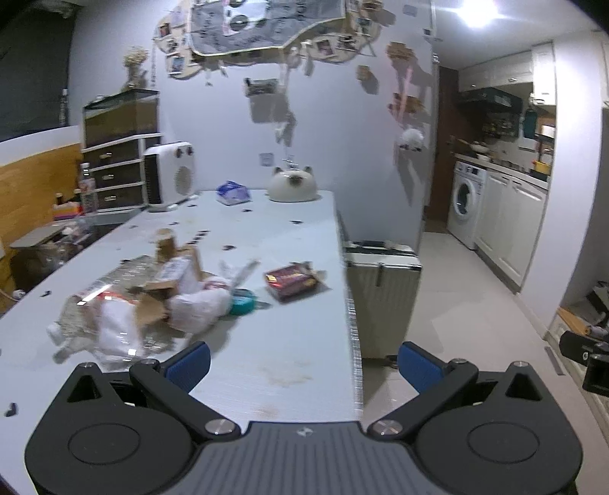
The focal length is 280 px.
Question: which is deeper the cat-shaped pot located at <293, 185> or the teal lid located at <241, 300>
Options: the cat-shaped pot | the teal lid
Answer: the cat-shaped pot

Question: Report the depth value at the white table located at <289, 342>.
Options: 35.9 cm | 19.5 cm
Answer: 35.9 cm

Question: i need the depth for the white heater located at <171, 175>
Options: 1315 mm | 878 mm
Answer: 878 mm

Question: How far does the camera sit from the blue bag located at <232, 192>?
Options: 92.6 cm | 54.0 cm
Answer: 92.6 cm

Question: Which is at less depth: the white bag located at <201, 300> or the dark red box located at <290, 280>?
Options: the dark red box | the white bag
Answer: the white bag

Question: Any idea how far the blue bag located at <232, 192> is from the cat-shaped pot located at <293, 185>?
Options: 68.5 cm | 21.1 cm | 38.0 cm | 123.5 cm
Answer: 21.1 cm

